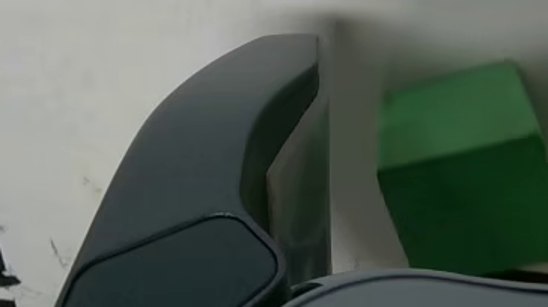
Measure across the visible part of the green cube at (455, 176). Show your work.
Real size: about 3.8 cm
Edge pixels: (383, 193), (546, 156)
Size in the image = sqrt((546 - 383)^2 + (193 - 156)^2) = 167 px
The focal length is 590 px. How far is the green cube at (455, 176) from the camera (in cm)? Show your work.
Depth = focal length * real size / size in the image = 590 * 3.8 / 167 = 13.4 cm
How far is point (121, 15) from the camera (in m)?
0.17
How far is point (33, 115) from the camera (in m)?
0.19
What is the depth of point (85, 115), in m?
0.19
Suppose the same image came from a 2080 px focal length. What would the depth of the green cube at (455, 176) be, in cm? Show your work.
Depth = focal length * real size / size in the image = 2080 * 3.8 / 167 = 47.3 cm
